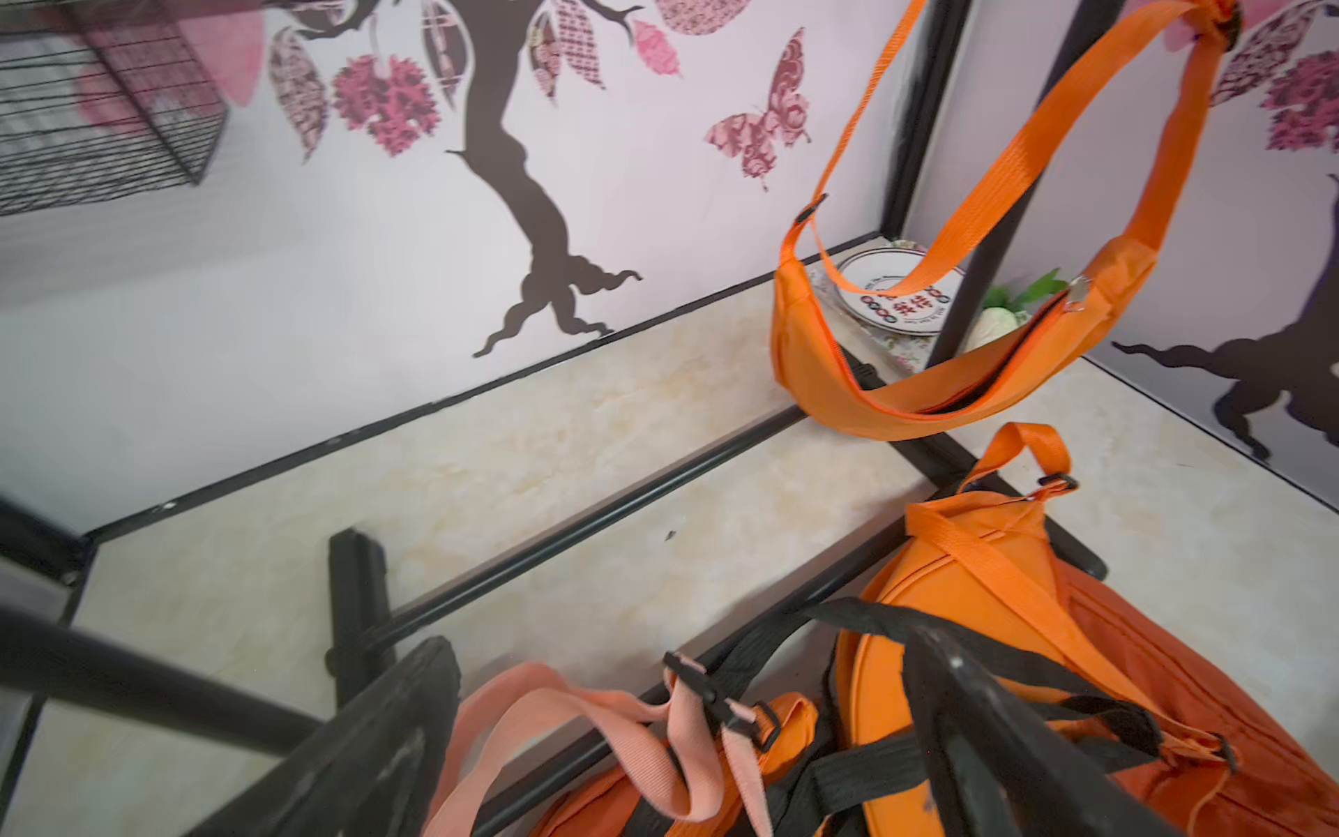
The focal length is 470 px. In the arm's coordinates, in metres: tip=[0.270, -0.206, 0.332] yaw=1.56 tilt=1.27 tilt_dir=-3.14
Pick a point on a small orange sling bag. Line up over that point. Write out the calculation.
Small orange sling bag: pixel (987, 379)
Spot straight below the gripper: (696, 819)
Gap right in the picture ≈ 0.243 m
Gap up in the picture ≈ 0.247 m
Picture right, in the arm's axes = (cos(yaw), sin(yaw)) = (cos(1.56), sin(1.56)) = (0.011, 1.000)
Picture up, in the arm's axes = (-sin(yaw), cos(yaw)) = (-1.000, 0.011)
Move = gap right × picture right + gap up × picture up = 0.243 × (0.011, 1.000) + 0.247 × (-1.000, 0.011) = (-0.244, 0.246) m
Goal = tip + move = (0.270, -0.206) + (-0.244, 0.246) = (0.026, 0.040) m
Length of the move = √((-0.244)² + 0.246²) = 0.346 m
Lined up before the move (within 0.02 m)? 0.346 ≥ 0.02, so no
